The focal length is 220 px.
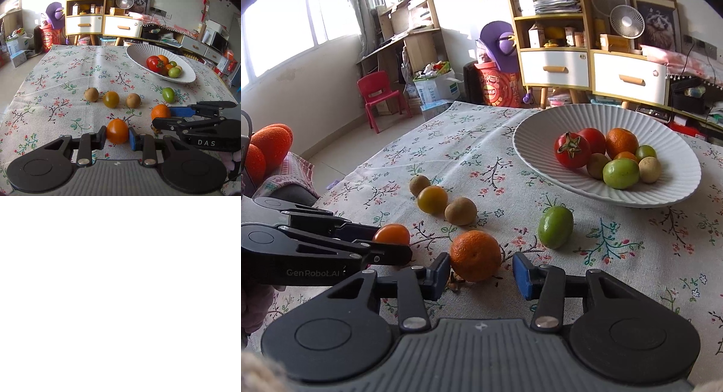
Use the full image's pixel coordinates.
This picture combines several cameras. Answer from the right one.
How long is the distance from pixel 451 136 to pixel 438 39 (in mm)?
1650

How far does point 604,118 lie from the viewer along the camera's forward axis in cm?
25.0

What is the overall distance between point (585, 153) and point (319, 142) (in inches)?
93.57

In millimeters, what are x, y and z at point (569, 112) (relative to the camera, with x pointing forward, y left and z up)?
(263, -119, 122)

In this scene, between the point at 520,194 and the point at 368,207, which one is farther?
the point at 368,207

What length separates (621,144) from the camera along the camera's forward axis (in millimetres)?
191

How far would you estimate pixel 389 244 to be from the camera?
0.159 m

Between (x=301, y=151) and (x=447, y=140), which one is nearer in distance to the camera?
(x=447, y=140)

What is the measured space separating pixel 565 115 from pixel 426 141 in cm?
22.7

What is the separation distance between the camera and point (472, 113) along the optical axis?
1.417 feet

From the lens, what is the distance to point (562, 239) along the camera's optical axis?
0.505 feet

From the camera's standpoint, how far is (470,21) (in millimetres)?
1174

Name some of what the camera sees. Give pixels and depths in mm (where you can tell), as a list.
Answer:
- mandarin (475,255): 143 mm
- green fruit (556,227): 154 mm
- white bowl (677,193)

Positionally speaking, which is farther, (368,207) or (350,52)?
(350,52)

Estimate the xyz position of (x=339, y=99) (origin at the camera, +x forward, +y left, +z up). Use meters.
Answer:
(1.783, 1.441, 1.088)

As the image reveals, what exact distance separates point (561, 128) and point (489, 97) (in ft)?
3.883

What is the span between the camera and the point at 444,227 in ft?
0.678

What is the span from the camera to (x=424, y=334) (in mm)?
50
